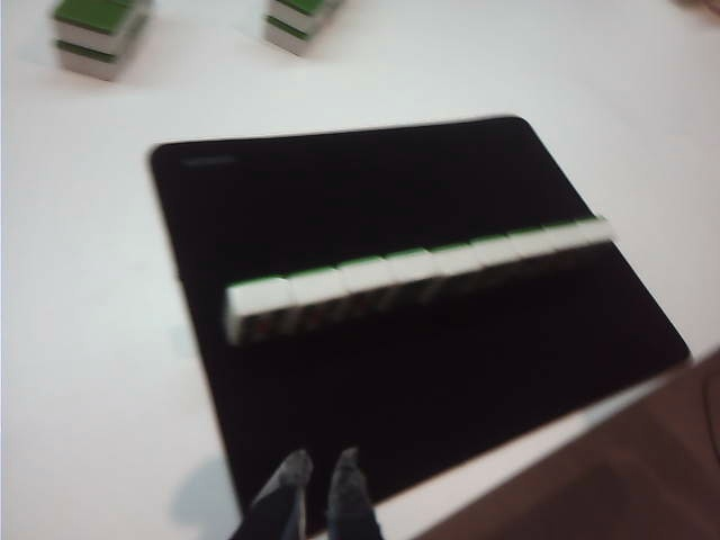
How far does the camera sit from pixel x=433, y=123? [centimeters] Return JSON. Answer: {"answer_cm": 48.7}
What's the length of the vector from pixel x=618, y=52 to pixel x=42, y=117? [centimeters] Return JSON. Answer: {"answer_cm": 67.4}
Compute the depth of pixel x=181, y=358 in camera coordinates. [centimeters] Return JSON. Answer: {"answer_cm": 30.1}
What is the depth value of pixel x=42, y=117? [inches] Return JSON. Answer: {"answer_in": 14.3}
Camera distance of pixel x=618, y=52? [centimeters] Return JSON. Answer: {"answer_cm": 68.5}
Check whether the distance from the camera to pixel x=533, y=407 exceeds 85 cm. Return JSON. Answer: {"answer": false}
